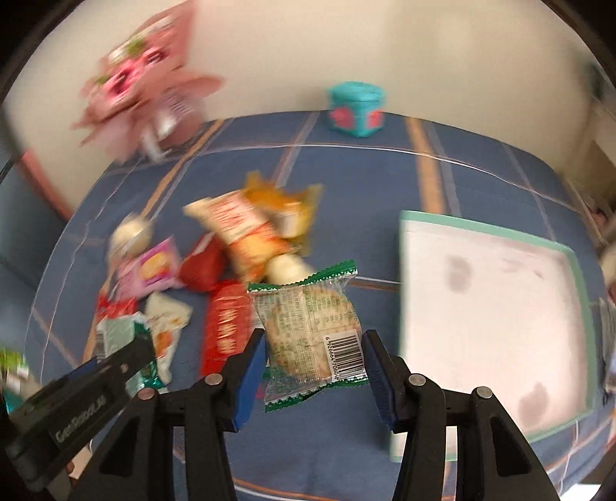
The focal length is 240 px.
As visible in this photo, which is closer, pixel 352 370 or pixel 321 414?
pixel 352 370

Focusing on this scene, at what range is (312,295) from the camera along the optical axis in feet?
0.40

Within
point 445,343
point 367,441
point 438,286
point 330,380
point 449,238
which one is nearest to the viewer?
point 330,380

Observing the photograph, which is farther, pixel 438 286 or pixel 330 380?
pixel 438 286

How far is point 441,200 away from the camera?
0.27 metres

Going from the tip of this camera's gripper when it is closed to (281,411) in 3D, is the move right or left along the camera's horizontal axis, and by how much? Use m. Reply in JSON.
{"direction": "left", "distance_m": 0.027}

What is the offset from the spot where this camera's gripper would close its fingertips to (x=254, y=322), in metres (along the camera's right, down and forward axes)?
(-0.053, 0.009, 0.075)

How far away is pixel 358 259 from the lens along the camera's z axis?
9.42 inches

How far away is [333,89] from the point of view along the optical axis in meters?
0.30

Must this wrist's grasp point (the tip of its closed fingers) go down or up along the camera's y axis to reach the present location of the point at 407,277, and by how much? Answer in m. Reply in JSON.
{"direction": "up", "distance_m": 0.031}

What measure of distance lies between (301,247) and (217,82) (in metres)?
0.32

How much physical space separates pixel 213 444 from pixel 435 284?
8.97 inches

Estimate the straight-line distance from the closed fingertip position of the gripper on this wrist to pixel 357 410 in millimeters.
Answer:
97

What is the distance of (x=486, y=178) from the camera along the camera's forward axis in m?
0.28

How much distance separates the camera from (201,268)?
0.722 ft

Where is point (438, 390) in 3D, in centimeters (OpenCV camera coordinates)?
(4.4, 4.1, 6.6)

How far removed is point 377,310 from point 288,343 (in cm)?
12.3

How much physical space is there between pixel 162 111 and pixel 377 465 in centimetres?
55.4

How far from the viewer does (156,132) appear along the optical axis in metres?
0.28

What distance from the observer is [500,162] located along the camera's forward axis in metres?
0.30

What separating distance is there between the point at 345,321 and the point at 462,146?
0.42 m

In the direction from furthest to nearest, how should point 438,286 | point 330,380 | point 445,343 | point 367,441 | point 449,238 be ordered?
point 449,238
point 438,286
point 445,343
point 367,441
point 330,380

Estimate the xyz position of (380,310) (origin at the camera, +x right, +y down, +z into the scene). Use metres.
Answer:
(0.064, 0.037, 0.211)

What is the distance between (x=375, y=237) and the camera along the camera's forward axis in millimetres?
250

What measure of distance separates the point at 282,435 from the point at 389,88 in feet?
1.84

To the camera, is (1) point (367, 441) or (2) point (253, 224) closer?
(1) point (367, 441)

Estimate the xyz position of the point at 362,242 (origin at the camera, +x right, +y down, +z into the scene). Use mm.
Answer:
(54, -31, 249)
